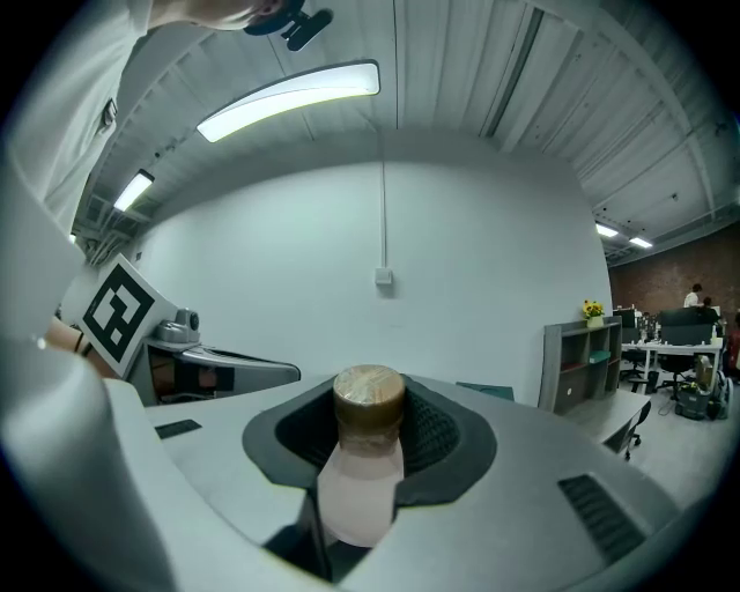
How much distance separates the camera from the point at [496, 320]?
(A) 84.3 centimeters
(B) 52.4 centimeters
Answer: (A)
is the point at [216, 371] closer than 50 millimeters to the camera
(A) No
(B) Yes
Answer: (A)
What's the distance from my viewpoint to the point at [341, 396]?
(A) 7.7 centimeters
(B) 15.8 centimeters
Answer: (A)
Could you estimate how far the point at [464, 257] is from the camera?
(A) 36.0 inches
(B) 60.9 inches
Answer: (A)
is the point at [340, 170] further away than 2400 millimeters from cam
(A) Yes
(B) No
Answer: (B)
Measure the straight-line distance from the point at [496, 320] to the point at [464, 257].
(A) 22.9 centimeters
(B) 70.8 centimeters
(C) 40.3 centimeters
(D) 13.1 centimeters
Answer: (C)
